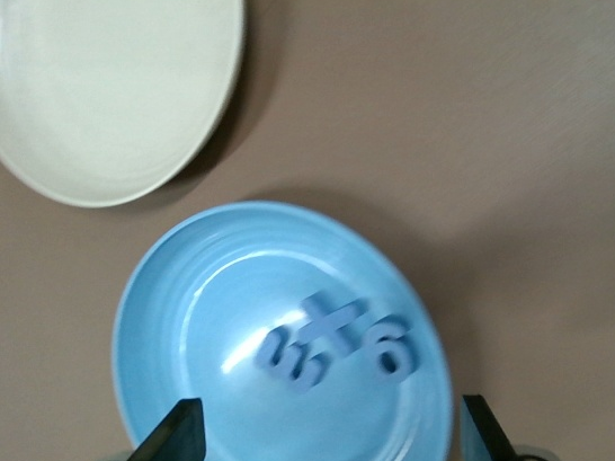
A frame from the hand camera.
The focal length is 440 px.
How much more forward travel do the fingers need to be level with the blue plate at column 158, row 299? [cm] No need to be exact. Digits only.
10
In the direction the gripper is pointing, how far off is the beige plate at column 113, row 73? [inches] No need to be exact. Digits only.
5
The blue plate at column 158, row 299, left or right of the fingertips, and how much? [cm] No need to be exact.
left: 11
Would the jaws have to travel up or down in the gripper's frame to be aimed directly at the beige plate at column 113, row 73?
up
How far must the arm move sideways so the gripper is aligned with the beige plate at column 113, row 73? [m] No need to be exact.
left: 0.14
